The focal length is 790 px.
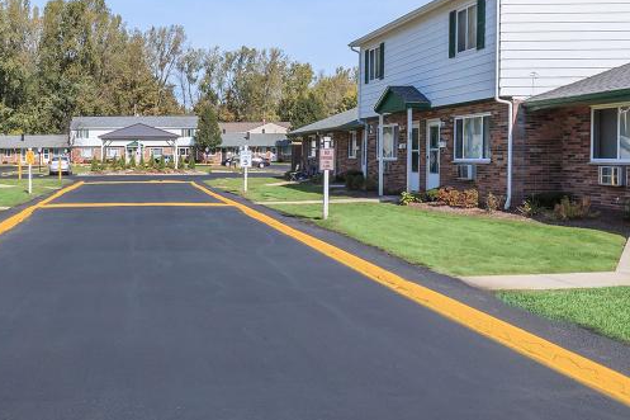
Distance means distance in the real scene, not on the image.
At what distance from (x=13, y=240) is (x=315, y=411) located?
10.5m

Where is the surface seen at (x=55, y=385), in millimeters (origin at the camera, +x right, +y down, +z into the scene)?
(-1820, 1233, 5285)

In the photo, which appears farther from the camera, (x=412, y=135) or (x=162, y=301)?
(x=412, y=135)

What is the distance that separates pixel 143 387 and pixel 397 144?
24712 millimetres

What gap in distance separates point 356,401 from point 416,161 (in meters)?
22.8

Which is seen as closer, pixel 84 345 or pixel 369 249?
pixel 84 345

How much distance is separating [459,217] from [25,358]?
1548cm

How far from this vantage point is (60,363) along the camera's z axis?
229 inches

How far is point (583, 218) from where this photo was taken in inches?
753

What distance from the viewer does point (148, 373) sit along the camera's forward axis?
5.68 meters

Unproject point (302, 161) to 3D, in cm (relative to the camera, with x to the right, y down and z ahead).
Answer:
(-97, -283, 4726)

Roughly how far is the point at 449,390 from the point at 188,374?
1824 millimetres

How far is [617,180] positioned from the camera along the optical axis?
19578 mm

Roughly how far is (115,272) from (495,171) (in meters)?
14.2

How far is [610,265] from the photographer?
12049mm

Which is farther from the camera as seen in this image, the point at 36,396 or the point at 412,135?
the point at 412,135

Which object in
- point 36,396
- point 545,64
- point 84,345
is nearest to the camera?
point 36,396

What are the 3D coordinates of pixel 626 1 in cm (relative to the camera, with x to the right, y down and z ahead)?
(758, -523, 2180)

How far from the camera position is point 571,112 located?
21.5 metres

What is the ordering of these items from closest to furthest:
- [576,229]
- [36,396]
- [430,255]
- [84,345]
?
[36,396]
[84,345]
[430,255]
[576,229]

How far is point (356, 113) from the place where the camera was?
115ft

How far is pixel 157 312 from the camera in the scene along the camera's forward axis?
7.87 metres

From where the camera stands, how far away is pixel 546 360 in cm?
672
